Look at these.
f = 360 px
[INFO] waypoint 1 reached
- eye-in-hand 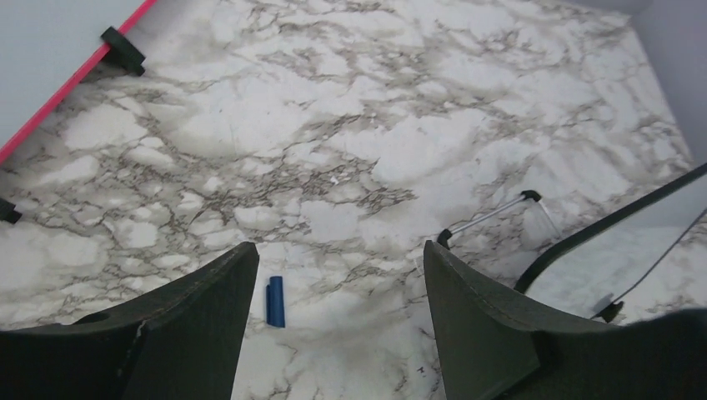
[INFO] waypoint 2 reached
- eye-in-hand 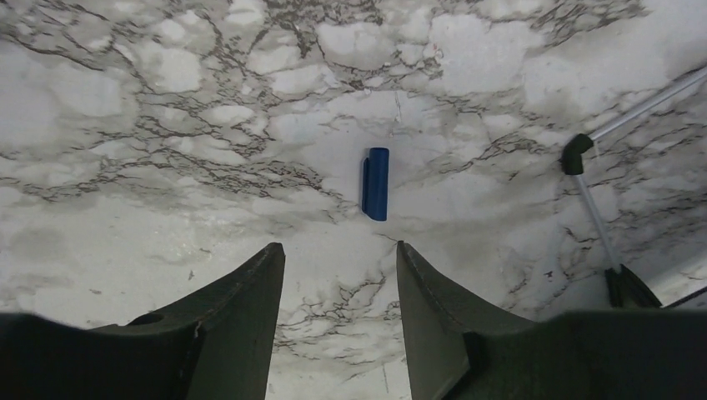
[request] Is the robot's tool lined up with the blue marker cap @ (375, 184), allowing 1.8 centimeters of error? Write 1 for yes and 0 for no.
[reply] 0
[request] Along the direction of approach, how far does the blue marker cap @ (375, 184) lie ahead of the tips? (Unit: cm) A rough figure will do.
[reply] 6 centimeters
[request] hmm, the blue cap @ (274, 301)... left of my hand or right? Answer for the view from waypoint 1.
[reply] Left
